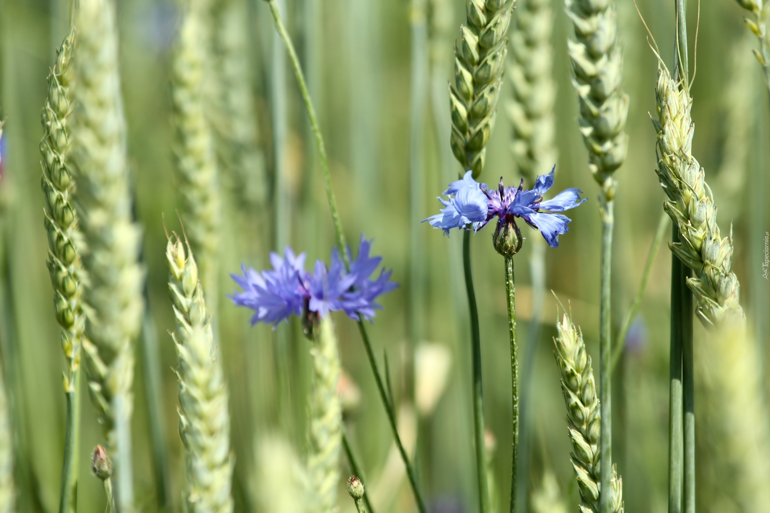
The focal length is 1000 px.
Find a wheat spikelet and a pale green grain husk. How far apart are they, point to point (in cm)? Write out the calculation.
Wheat spikelet: at (62, 211), depth: about 23.5 cm
Pale green grain husk: at (694, 208), depth: about 23.7 cm
Difference across the image: about 15.0 cm
Depth difference = 23.7 - 23.5 = 0.2 cm
Distance = sqrt(difference across the image^2 + depth difference^2) = sqrt(15.0^2 + 0.2^2) = 15.0 cm
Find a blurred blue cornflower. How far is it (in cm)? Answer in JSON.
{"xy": [312, 286], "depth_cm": 29.6}
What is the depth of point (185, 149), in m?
0.331
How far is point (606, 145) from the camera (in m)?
0.256
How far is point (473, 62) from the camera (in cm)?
25.2
